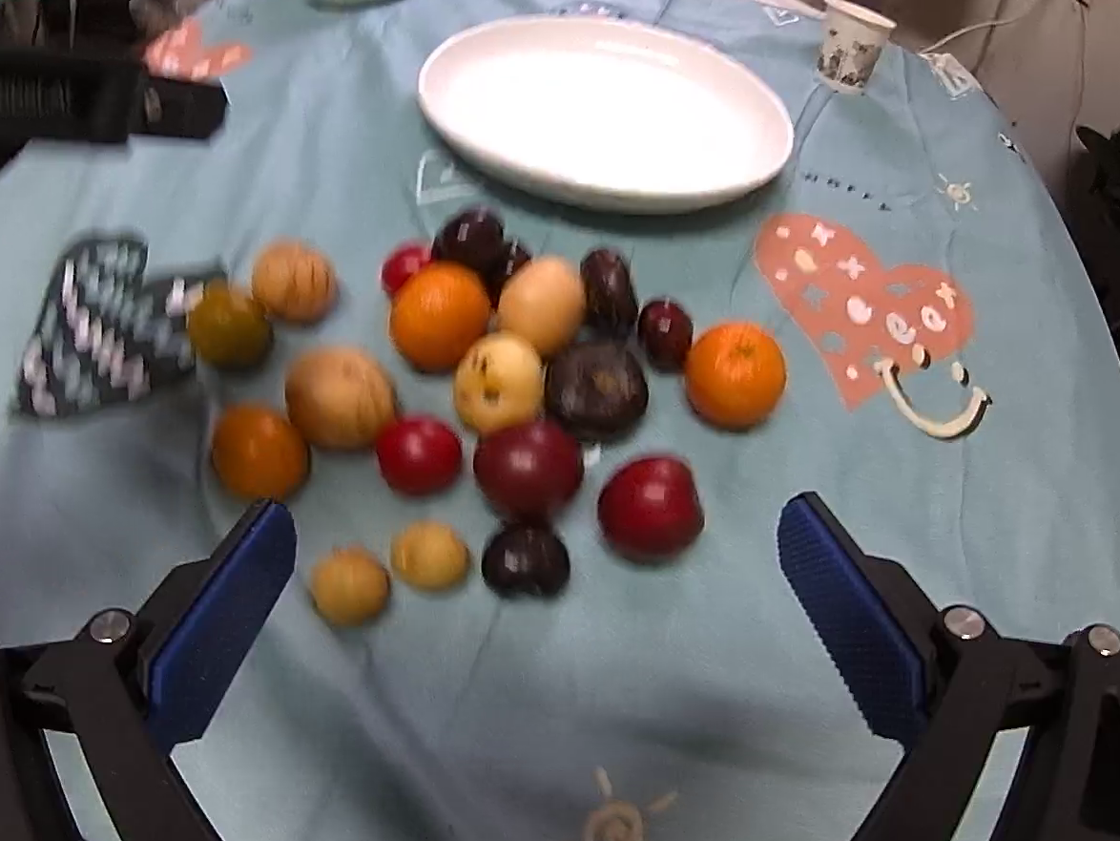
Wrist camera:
Query: If the two objects switched spots, which would shift right in the camera's view, the paper cup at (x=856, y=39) or the chestnut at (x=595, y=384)?
Result: The chestnut.
Query: Which has fewer pixel columns between it and the image's right edge: the paper cup or the chestnut?
Result: The paper cup.
Query: If the two objects were actually the same size, which would look smaller in the image, the chestnut or the paper cup?
Result: The paper cup.
Query: Subtracting the camera distance of the chestnut from that of the paper cup, is the result negative or positive?
Result: Positive.
